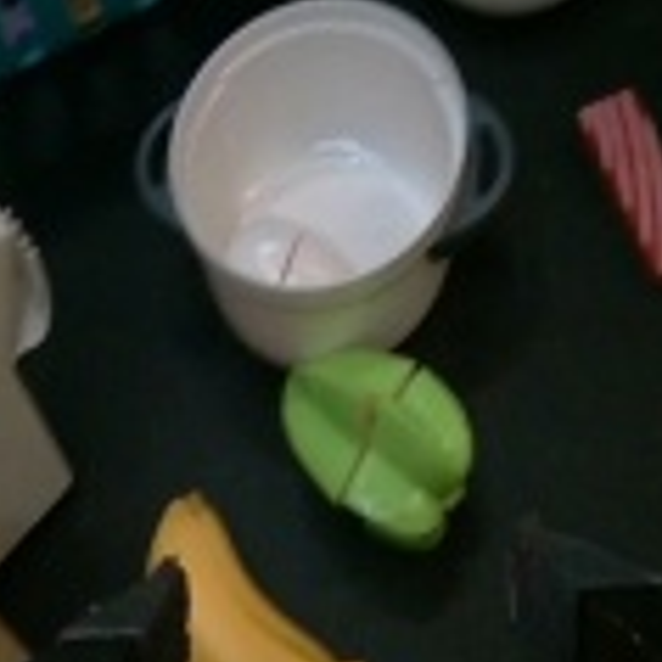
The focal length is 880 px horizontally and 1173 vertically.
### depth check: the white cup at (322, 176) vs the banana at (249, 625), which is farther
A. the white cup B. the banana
A

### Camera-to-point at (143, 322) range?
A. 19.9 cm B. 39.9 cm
B

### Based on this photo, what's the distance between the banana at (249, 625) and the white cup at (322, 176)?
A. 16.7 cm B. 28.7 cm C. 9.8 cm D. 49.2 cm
A

